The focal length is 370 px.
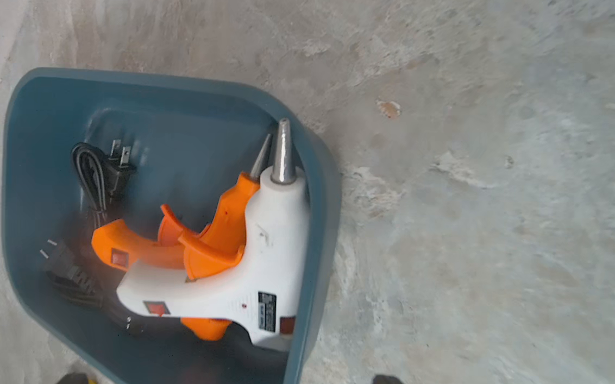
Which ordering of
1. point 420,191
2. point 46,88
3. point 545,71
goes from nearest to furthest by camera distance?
point 545,71 < point 420,191 < point 46,88

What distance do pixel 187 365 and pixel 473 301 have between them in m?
0.162

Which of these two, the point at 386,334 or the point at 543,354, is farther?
the point at 386,334

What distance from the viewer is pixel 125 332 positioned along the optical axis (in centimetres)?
23.5

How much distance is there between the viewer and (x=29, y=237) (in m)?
0.253

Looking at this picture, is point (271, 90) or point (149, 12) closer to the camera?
point (271, 90)

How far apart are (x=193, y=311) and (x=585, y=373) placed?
17.5cm

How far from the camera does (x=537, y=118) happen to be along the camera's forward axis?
0.581 ft

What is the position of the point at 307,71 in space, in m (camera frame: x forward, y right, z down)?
(0.210, -0.002, -0.063)

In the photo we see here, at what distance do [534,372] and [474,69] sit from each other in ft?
0.417

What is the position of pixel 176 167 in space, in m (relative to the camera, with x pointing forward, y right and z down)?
(0.250, -0.096, -0.016)

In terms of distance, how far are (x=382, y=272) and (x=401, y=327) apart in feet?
0.089

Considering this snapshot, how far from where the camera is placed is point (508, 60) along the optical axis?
7.00 inches

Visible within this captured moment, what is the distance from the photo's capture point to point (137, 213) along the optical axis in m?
0.270

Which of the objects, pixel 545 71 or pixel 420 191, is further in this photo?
pixel 420 191

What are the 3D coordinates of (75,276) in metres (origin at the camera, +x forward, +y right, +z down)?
(0.245, -0.174, 0.060)

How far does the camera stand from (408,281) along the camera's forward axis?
20.3cm

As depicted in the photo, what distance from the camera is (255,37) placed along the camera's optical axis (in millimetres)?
219

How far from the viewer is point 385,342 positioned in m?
0.211

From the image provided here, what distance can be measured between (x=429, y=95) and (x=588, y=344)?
0.115 metres

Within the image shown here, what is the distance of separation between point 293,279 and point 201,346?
11.1 cm

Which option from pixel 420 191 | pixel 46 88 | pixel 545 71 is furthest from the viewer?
pixel 46 88

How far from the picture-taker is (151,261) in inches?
8.47
